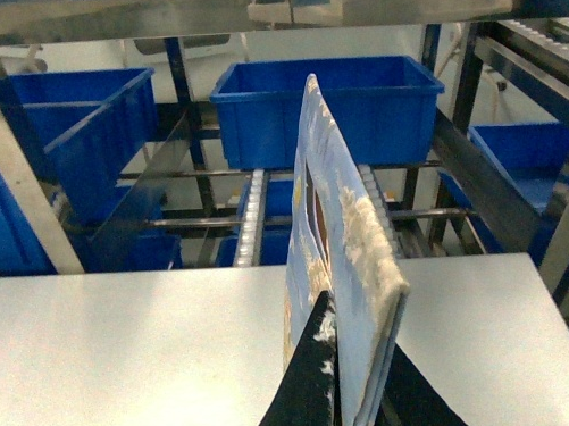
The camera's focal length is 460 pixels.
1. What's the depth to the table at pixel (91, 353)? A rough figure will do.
55 centimetres
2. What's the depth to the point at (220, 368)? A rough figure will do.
52 centimetres
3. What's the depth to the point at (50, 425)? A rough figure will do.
49 centimetres
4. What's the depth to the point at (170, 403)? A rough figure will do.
50 centimetres
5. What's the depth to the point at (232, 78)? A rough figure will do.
115 centimetres
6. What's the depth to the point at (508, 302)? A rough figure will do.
59 centimetres
